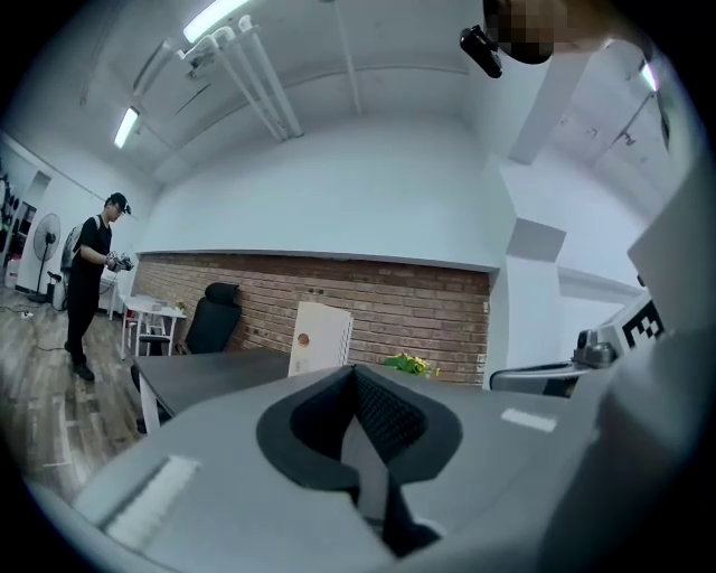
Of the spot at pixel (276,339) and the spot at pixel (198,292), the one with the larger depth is the spot at pixel (198,292).
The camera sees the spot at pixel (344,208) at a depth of 108 cm.
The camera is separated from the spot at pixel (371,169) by 114 cm.
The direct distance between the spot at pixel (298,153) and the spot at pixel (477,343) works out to 214 cm.
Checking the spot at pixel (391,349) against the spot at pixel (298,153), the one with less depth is the spot at pixel (391,349).
